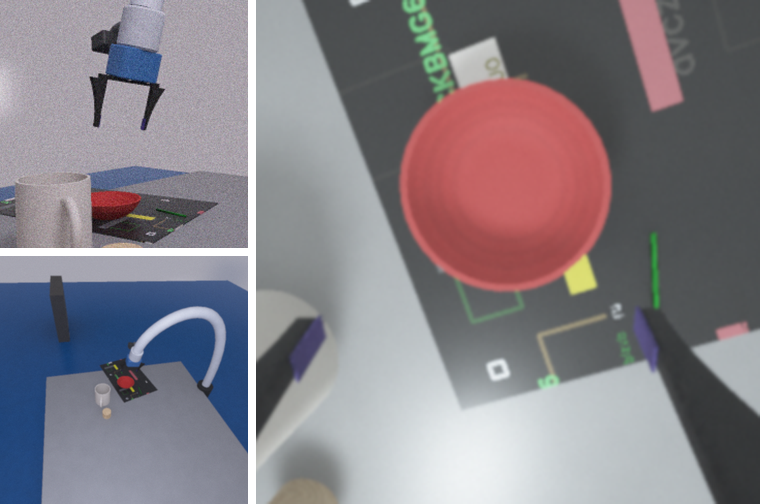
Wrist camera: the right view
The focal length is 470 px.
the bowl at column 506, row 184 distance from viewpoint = 24.0 centimetres
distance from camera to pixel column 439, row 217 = 23.8 centimetres
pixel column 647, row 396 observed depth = 26.1 centimetres
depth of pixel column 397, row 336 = 27.1 centimetres
